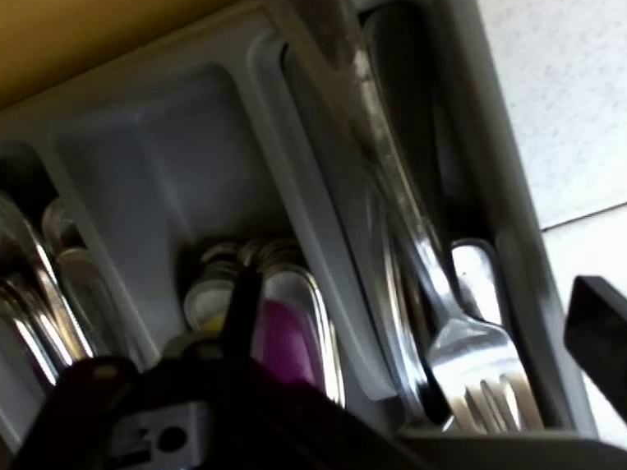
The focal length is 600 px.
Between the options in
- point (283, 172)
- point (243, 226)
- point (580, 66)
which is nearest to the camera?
point (283, 172)

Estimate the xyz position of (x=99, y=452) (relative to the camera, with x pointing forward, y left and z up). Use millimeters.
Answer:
(89, 32, -32)

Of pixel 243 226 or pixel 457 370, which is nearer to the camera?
pixel 457 370

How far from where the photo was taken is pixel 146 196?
0.660 ft

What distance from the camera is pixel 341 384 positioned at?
0.205 metres

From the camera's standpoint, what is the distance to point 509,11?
0.186 meters

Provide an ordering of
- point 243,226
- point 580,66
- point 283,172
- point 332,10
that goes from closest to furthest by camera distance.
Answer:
1. point 332,10
2. point 283,172
3. point 580,66
4. point 243,226

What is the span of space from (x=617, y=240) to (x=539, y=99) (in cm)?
5.7

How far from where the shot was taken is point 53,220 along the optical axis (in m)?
0.197

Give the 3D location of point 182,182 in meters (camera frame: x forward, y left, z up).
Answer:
(0.209, 0.046, 0.019)

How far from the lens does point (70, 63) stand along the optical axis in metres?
0.200

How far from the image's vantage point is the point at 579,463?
91 mm

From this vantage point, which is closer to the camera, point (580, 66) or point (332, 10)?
point (332, 10)

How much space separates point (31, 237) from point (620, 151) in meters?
0.195

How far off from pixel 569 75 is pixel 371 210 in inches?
3.07

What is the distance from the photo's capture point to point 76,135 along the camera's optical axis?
0.574 feet

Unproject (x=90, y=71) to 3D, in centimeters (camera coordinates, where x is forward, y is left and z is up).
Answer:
(20.0, 7.4, 5.5)

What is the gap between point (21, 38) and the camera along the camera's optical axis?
19.7 cm

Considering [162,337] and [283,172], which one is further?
[162,337]

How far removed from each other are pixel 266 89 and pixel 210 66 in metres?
0.016

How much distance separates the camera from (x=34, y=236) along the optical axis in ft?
0.648

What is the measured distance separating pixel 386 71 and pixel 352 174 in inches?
1.23

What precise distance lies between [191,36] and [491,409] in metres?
0.141
